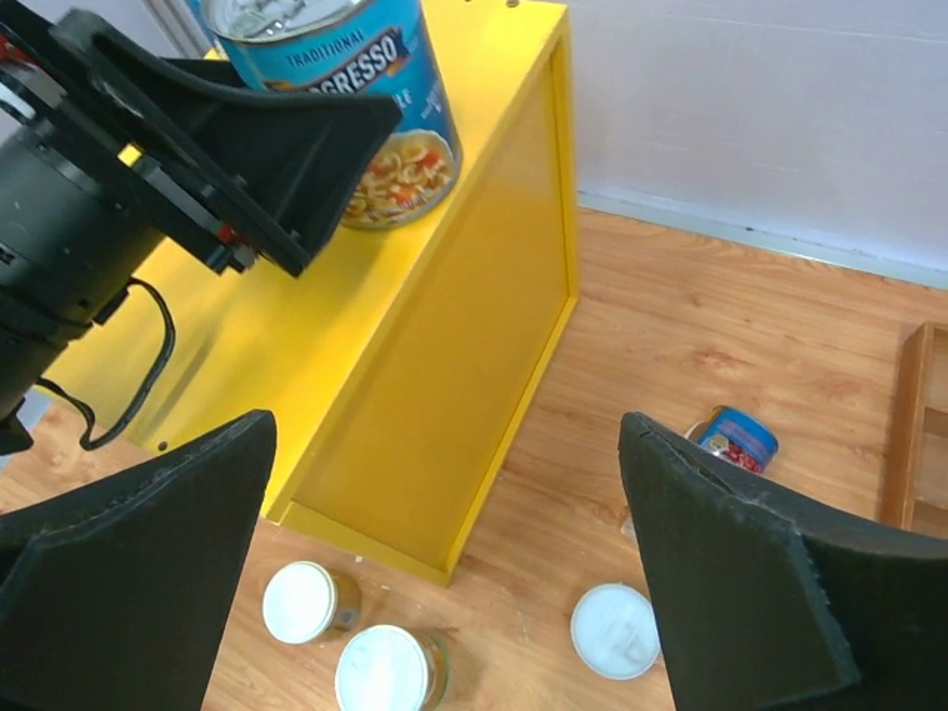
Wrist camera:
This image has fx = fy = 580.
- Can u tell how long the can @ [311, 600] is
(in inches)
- About 3.5 inches
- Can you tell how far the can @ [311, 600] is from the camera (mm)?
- About 495 millimetres
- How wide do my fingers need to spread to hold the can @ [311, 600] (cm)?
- About 6.3 centimetres
